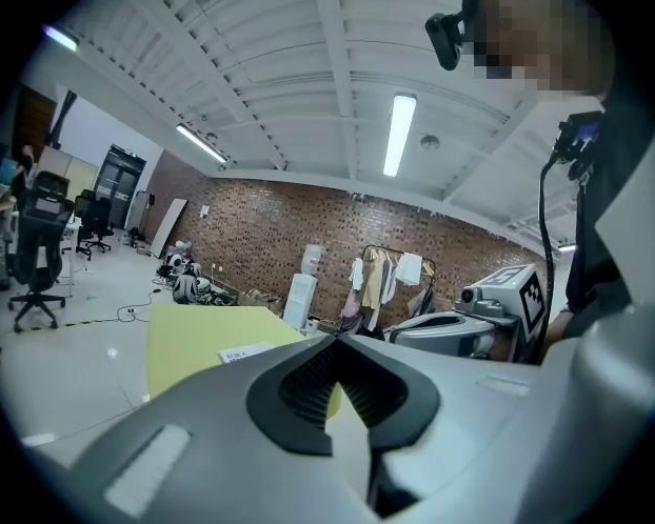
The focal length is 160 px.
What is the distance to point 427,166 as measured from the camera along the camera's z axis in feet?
6.462

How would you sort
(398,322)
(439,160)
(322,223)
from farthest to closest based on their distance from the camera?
(322,223)
(398,322)
(439,160)

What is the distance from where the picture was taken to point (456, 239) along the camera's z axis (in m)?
2.261

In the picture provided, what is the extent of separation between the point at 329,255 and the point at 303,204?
42.02 inches

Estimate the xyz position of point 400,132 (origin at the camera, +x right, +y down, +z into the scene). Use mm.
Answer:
(692, -1242, 1180)

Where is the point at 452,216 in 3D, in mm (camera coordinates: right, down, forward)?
(2173, -798, 2292)

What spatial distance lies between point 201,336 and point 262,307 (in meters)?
0.488

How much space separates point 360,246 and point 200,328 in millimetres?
2377

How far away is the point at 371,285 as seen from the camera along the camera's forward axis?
1.896 m

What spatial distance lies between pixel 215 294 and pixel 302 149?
287.1 cm

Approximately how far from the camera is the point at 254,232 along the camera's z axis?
2970 mm

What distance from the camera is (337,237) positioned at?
2.657 metres

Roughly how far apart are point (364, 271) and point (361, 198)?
1.356 meters

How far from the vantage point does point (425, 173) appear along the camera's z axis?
6.909 feet

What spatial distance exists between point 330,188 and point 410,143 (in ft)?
5.007

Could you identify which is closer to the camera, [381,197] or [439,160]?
[439,160]

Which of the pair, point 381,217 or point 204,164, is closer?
point 381,217

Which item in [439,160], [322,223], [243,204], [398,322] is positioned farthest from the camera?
[243,204]

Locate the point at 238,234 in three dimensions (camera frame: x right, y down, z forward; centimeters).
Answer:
(-184.6, -57.6, 304.3)

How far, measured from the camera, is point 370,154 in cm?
219.6

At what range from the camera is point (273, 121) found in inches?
67.76

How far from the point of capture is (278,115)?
174.2cm
